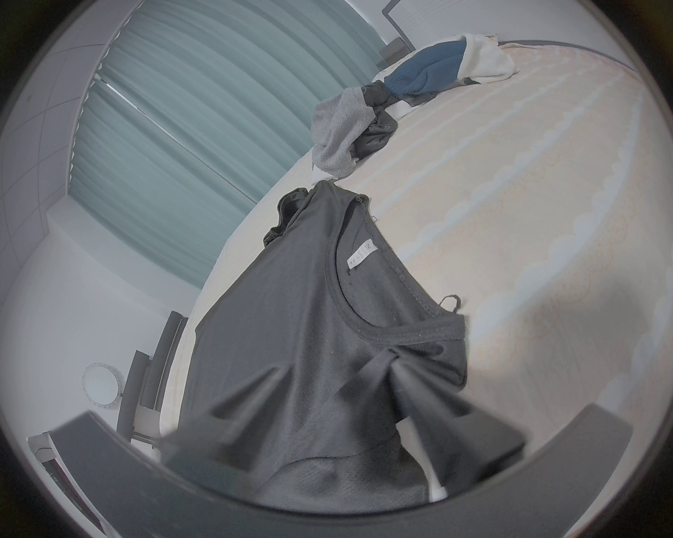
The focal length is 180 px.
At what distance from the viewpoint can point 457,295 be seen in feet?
0.316

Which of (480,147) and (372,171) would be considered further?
(372,171)

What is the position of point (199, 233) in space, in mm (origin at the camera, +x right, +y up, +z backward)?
(-1453, 382, -1630)

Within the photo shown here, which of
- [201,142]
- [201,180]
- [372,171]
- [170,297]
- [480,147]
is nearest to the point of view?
[480,147]

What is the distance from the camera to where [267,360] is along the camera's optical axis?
0.156 meters

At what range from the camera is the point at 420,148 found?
0.203 metres

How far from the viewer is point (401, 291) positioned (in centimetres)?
12.2

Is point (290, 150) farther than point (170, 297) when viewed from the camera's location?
No

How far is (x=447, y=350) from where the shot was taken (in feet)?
0.240

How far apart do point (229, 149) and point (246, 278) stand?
144.1cm

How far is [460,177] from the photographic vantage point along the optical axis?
136 millimetres

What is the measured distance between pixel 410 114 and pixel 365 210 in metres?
0.310

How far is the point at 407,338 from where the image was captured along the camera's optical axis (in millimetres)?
88

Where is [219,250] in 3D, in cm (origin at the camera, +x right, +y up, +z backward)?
(-130.7, 21.3, -180.9)

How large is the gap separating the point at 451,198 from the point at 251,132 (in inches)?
62.65

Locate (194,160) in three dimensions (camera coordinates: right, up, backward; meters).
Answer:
(-1.224, 0.936, -1.160)

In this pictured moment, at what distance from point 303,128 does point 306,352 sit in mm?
1543

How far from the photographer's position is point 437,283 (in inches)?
4.31

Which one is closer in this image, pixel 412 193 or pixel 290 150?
pixel 412 193

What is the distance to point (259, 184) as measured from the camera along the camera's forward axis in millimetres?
1401

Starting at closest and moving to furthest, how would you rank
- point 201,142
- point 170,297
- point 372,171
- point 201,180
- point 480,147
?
point 480,147 < point 372,171 < point 201,142 < point 201,180 < point 170,297

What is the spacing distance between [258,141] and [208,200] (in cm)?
73.4

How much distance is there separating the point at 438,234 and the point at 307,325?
0.133 m
